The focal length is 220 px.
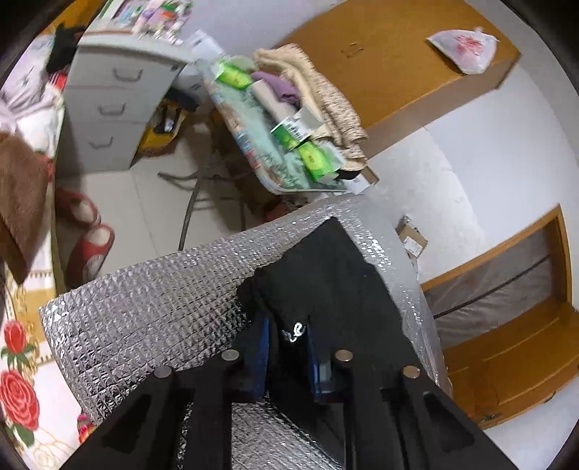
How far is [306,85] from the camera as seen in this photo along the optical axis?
0.61 m

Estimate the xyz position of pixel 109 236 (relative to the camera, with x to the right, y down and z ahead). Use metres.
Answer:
(-0.643, -0.063, 0.612)

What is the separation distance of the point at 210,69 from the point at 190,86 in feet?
1.20

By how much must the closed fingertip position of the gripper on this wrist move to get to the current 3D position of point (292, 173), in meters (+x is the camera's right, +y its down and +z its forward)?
(0.013, -0.249, 0.436)

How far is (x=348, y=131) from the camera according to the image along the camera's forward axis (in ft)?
2.11

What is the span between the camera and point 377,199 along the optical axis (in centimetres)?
143.0

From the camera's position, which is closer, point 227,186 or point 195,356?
point 195,356

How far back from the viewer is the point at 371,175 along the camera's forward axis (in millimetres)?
1373

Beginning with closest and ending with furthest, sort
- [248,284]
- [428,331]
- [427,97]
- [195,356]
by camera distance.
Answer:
[195,356], [248,284], [428,331], [427,97]

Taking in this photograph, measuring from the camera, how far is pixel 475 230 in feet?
3.59

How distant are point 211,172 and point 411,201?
1.27 metres

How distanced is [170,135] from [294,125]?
2.035 feet

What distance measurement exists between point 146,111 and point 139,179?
13.15 inches

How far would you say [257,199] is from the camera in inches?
47.27

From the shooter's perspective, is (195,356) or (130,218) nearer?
(195,356)

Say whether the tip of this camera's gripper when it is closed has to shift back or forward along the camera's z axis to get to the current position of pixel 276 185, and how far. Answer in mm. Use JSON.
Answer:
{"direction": "forward", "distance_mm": 347}

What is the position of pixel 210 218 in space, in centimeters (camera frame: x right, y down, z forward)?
(-36.2, -16.8, 100.3)

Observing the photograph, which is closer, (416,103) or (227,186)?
(416,103)

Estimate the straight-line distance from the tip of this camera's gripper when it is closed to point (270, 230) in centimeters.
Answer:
7.0

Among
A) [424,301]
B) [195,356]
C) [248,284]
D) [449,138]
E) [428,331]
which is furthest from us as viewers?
[449,138]

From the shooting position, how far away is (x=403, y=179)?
130.0 centimetres

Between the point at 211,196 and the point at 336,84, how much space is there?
0.85 m

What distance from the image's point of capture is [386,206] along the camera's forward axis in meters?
1.41

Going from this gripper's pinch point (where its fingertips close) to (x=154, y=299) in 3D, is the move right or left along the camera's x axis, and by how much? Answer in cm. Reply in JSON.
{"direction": "left", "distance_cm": 6.0}

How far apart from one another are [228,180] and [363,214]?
965mm

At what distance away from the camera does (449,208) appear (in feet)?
3.85

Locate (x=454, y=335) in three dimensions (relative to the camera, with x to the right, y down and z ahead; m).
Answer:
(1.529, 0.751, 1.505)
